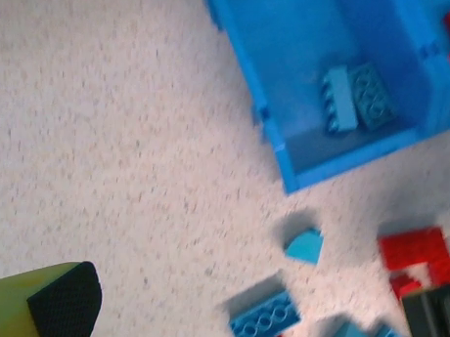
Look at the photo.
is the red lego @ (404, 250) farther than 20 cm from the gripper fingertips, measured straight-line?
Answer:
Yes.
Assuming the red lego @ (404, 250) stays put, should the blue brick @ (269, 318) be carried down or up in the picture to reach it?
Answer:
up
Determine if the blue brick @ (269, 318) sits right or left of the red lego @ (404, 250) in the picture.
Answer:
left
